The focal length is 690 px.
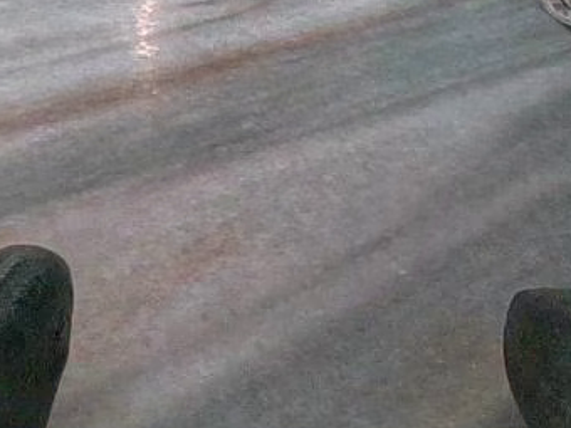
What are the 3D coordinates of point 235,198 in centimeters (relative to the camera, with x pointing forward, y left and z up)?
(12.8, 0.9, 0.3)

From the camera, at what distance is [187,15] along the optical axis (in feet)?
0.567

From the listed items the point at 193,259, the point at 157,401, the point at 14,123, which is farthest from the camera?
the point at 14,123

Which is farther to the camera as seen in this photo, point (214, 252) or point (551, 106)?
point (551, 106)

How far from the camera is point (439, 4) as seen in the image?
7.37 inches

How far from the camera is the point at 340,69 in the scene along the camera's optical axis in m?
0.162

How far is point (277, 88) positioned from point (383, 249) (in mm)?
51

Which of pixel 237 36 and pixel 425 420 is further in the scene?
pixel 237 36

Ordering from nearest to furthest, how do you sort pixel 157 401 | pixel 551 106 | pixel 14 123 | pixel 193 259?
pixel 157 401, pixel 193 259, pixel 14 123, pixel 551 106

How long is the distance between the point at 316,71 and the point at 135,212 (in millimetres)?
60

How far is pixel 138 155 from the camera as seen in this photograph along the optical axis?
134 mm

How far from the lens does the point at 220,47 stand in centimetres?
16.4

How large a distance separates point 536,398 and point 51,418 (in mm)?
69

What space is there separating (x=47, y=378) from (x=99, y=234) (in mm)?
33

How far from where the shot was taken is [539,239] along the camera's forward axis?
0.127 m

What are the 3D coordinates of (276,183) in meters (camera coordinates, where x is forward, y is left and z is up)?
(0.132, 0.002, 0.006)

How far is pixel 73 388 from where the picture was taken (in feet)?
0.308

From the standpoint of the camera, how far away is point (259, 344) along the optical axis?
105mm

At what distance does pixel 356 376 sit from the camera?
102 mm

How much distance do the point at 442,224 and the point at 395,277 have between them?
0.017 m

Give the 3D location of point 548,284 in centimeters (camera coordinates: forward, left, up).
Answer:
(11.8, -4.5, -1.2)

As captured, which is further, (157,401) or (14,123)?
(14,123)
